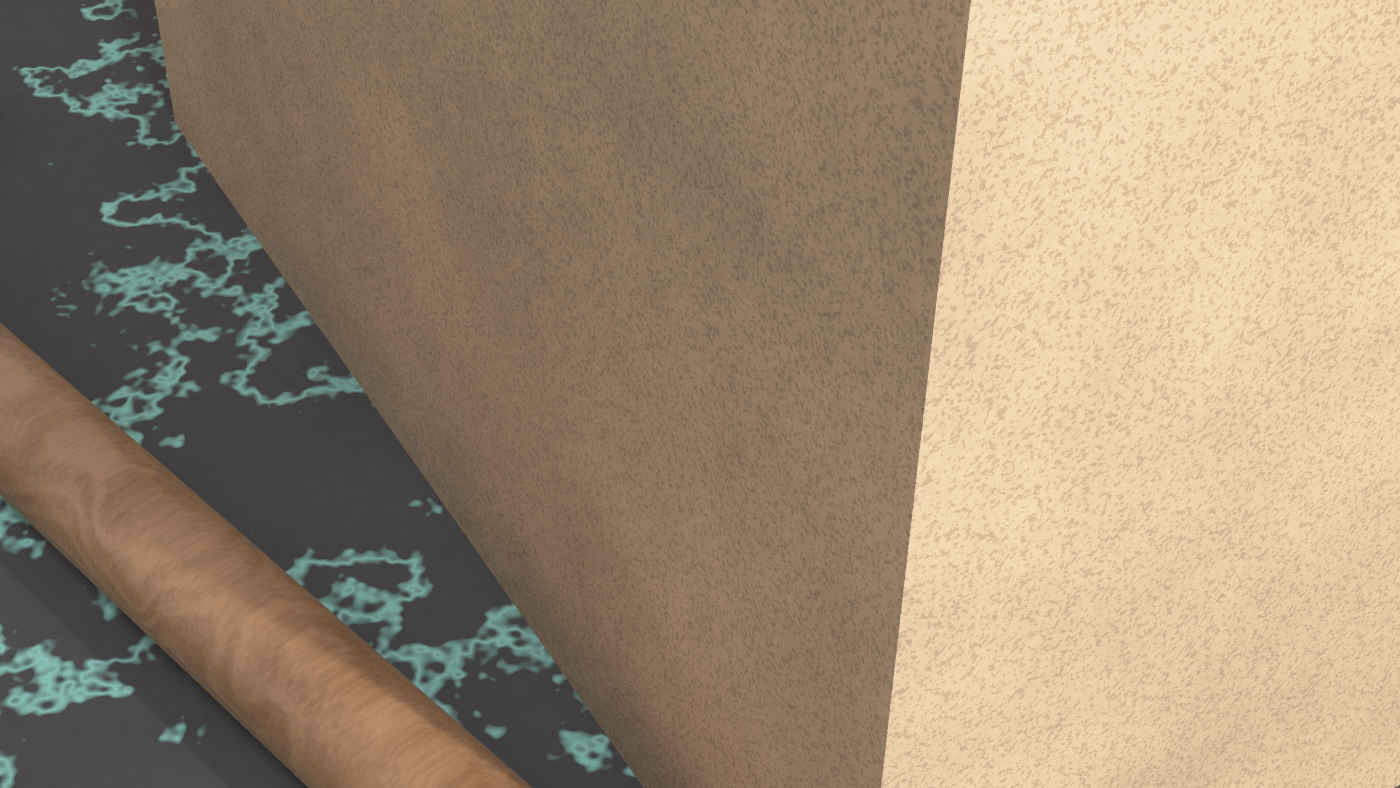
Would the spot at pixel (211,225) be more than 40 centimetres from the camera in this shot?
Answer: yes
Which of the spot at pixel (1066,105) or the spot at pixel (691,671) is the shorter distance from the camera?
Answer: The spot at pixel (1066,105) is nearer the lens.
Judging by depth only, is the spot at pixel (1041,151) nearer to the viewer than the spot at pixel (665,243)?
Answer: yes
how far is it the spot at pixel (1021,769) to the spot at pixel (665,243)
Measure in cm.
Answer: About 9.2 centimetres.
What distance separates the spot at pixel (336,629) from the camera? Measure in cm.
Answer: Its depth is about 38.9 centimetres.
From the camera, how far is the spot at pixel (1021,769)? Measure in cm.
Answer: Estimated at 32.0 centimetres.
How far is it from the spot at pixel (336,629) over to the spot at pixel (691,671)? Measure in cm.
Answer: It's about 7.2 centimetres.
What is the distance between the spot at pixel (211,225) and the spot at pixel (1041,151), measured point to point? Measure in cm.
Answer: Around 31.2 centimetres.
